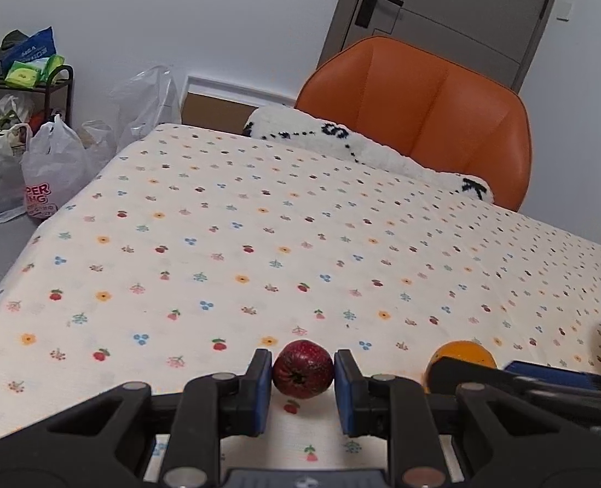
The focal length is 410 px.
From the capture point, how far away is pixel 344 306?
24.0 cm

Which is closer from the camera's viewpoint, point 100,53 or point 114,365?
point 114,365

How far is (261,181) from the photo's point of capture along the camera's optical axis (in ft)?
1.154

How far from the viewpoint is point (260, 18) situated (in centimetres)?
140.5

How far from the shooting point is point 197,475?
2.34 inches

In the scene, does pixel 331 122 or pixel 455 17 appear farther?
pixel 455 17

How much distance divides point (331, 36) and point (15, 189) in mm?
1321

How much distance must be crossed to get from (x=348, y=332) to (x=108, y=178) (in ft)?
0.688

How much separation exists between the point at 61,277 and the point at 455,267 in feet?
0.952

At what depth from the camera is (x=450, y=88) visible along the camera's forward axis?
754 mm

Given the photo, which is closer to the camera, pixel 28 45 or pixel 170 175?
pixel 170 175

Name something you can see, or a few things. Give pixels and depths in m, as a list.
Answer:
- flowered tablecloth (309, 247): 0.284 m
- small dark red fruit (303, 376): 0.146 m
- orange chair (425, 115): 0.780 m
- white cushion (364, 149): 0.712 m
- rack (35, 88): 1.241 m

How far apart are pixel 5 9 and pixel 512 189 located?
78.93 inches

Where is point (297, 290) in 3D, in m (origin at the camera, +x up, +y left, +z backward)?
(-0.028, 0.002, -0.240)

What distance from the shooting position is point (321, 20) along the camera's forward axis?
1.424 m

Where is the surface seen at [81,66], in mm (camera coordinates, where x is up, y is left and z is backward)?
(760, 923, -1426)

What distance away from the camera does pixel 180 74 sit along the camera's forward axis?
1497 millimetres

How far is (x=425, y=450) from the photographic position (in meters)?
0.066
